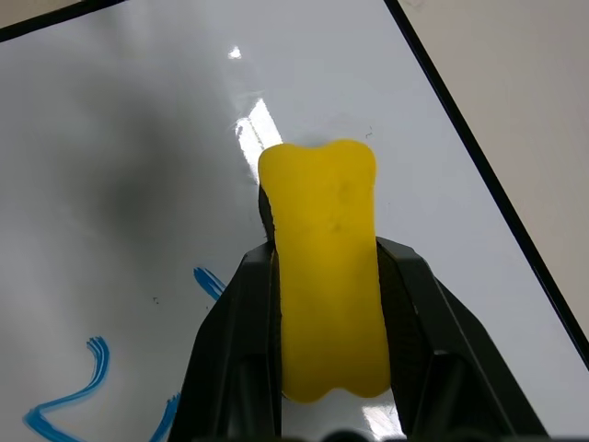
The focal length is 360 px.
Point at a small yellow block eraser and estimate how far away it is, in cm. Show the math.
Location: (319, 188)
Endpoints: (316, 148), (332, 388)
Size in pixels = √((332 - 316)² + (388 - 148)²) = 241 px
True size ≈ 6.0 cm
Depth = focal length · true size / size in pixels = 360 · 6.0 / 241 = 9.0 cm
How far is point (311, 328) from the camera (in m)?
0.082
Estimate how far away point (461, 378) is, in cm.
6.2
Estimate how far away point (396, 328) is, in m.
0.075
